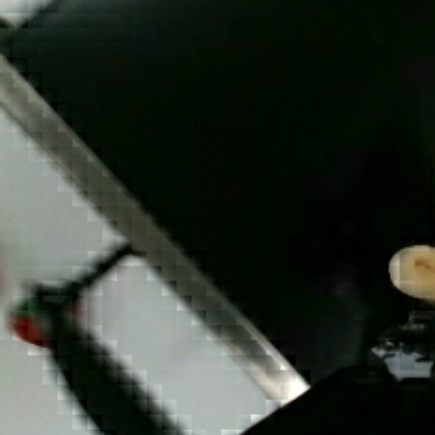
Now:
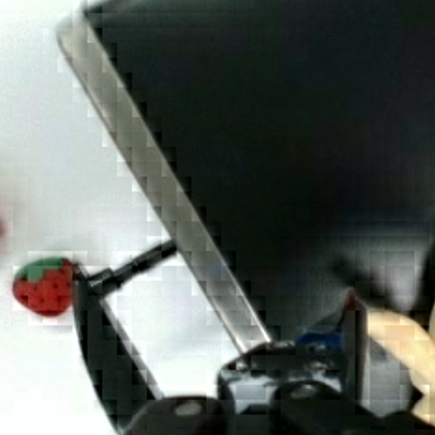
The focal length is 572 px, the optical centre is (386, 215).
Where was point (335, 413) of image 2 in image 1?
on the gripper
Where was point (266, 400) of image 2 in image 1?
on the gripper
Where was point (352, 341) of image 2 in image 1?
on the gripper
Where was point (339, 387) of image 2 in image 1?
on the gripper
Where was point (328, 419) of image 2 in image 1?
on the gripper
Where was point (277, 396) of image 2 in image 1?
on the gripper
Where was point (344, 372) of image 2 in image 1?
on the gripper
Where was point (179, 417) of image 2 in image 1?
on the gripper
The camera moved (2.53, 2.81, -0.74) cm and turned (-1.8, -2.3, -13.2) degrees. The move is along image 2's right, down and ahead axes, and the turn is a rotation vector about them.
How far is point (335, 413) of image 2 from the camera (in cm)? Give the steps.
Match in image 1: it moves with the camera, so can't triangulate
Depth ≈ 9.4 cm
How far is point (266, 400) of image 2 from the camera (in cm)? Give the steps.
Match in image 1: it moves with the camera, so can't triangulate
Depth ≈ 10.9 cm
